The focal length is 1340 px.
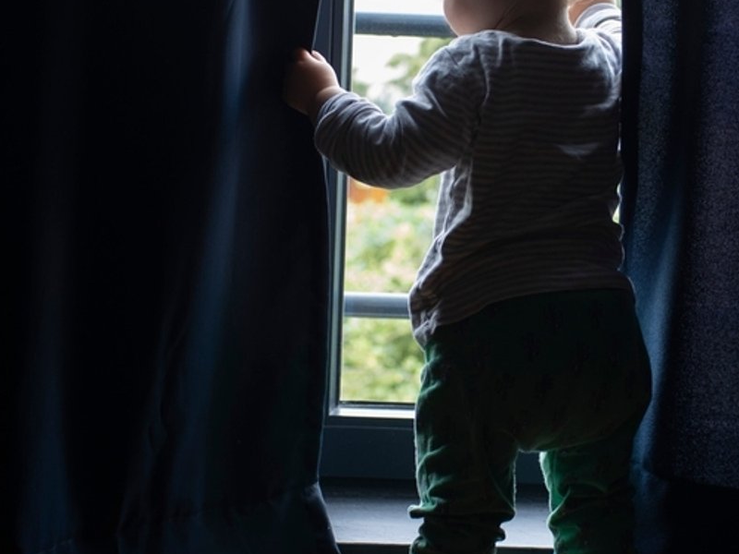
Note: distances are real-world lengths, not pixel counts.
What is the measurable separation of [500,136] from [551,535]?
0.53 m

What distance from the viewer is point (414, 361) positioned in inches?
73.5

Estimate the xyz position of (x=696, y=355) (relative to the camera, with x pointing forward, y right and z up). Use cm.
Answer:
(141, 35, -8)

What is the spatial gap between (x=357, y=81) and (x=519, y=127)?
37cm

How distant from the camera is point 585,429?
55.4 inches

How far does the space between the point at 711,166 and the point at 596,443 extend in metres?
0.32

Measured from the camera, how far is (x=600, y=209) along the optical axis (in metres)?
1.42

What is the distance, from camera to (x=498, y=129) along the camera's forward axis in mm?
1363

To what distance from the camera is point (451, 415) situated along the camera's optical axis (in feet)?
4.61

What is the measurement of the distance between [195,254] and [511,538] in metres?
0.53

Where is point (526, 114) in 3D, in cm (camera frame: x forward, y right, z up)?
(137, 16, 17)

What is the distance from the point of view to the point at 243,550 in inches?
58.3

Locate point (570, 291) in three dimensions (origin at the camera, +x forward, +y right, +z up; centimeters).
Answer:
(138, 21, -1)

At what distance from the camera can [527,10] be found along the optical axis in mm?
1400

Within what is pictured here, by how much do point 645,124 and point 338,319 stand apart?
1.74ft

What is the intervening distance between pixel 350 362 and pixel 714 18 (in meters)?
0.70

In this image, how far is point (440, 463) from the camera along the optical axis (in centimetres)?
141

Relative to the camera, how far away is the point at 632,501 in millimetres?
1473
